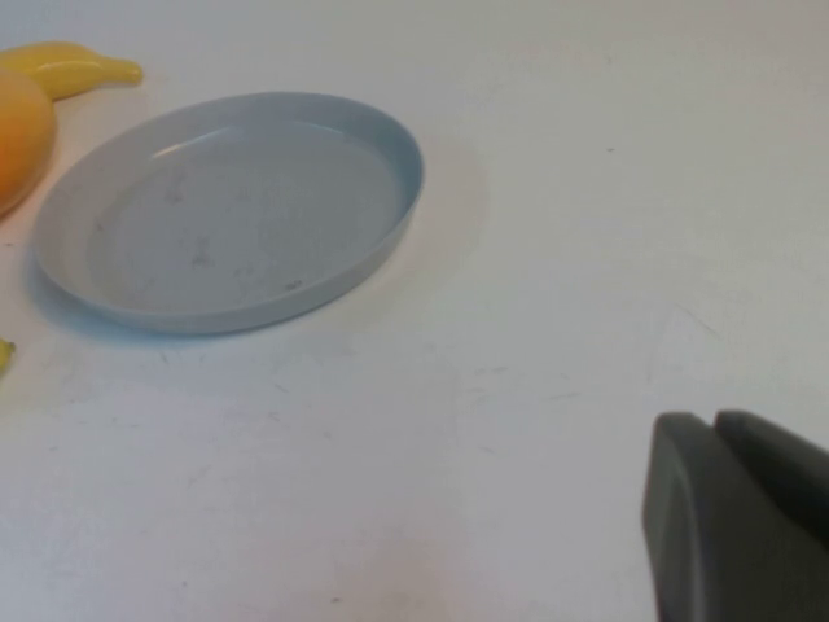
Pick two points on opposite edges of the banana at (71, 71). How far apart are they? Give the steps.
True size ≈ 3.4 cm
Edges: (71, 43), (71, 95)
Size in the image = 95 - 43 = 52 px
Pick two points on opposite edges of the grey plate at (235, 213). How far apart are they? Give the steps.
True size ≈ 18.2 cm
Edges: (39, 262), (421, 167)
Size in the image = √((421 - 39)² + (262 - 167)²) = 394 px
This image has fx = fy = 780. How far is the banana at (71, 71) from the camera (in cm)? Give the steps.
Depth = focal length × true size / size in the image = 780 × 3.4 / 52 = 51.0 cm
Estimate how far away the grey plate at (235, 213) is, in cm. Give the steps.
Depth = focal length × true size / size in the image = 780 × 18.2 / 394 = 36.0 cm
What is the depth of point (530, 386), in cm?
29.5
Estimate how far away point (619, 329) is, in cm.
31.3
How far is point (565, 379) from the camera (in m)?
0.297
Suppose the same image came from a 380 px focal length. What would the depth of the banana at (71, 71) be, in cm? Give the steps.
Depth = focal length × true size / size in the image = 380 × 3.4 / 52 = 24.8 cm
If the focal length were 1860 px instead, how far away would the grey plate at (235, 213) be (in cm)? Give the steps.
Depth = focal length × true size / size in the image = 1860 × 18.2 / 394 = 85.9 cm
